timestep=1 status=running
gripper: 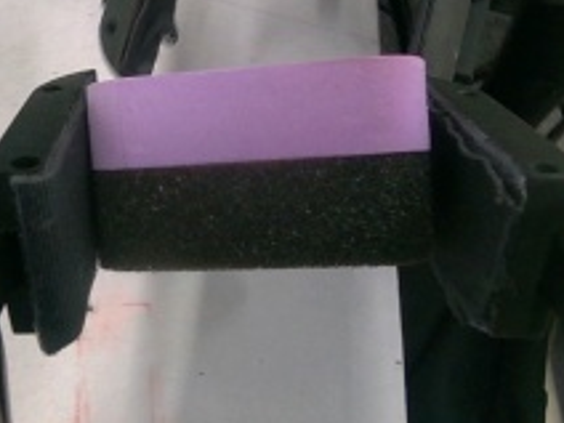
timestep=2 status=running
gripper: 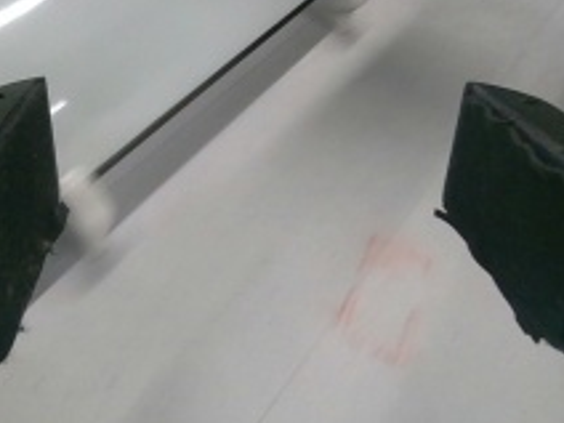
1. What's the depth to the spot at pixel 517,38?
322mm
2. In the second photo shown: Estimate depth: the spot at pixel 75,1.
168mm
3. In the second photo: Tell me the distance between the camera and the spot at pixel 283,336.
198mm
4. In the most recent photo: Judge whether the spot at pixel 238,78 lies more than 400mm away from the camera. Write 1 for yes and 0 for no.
0
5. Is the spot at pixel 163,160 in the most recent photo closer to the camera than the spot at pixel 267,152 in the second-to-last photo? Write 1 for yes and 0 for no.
0
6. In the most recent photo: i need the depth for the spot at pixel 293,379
192mm
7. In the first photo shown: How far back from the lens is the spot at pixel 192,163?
98mm
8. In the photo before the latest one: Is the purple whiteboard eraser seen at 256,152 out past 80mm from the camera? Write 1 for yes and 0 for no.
1
